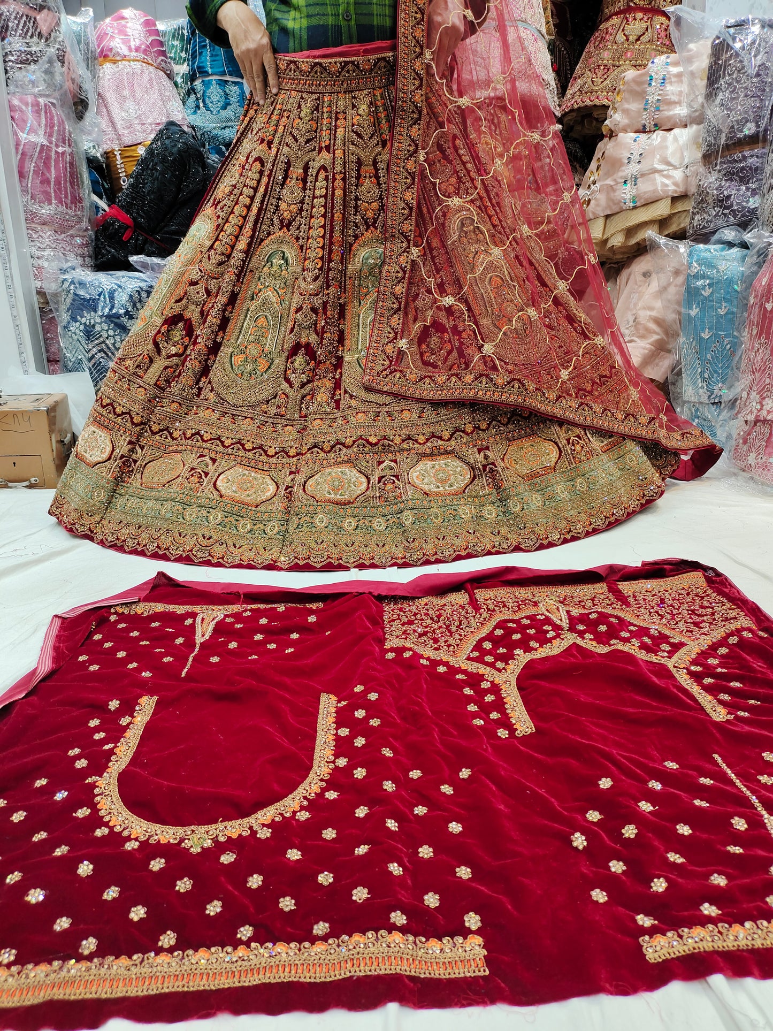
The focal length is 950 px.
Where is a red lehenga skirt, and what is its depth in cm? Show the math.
Location: (397, 298)
Edges: (72, 530), (577, 215)
Apparent size = √((577 - 72)² + (530 - 215)²) = 595 px
Actual size ≈ 105.0 cm
Distance from the camera = focal length · actual size / apparent size = 950 · 105.0 / 595 = 167.6 cm
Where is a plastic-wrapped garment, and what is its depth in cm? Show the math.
Location: (52, 177)
Edges: (39, 66), (41, 282)
Apparent size = √((41 - 39)² + (282 - 66)²) = 216 px
Actual size ≈ 54.3 cm
Distance from the camera = focal length · actual size / apparent size = 950 · 54.3 / 216 = 238.8 cm
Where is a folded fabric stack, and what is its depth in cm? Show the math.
Location: (646, 159)
Edges: (618, 260), (675, 56)
Apparent size = √((675 - 618)² + (260 - 56)²) = 212 px
Actual size ≈ 48.9 cm
Distance from the camera = focal length · actual size / apparent size = 950 · 48.9 / 212 = 219.1 cm
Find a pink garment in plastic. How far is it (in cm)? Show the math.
Location: (134, 81)
Edges: (128, 8), (140, 142)
Apparent size = √((140 - 128)² + (142 - 8)²) = 135 px
Actual size ≈ 37.2 cm
Distance from the camera = focal length · actual size / apparent size = 950 · 37.2 / 135 = 261.8 cm
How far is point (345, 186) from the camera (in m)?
1.71
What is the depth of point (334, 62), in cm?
168.8
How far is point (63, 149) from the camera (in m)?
2.40
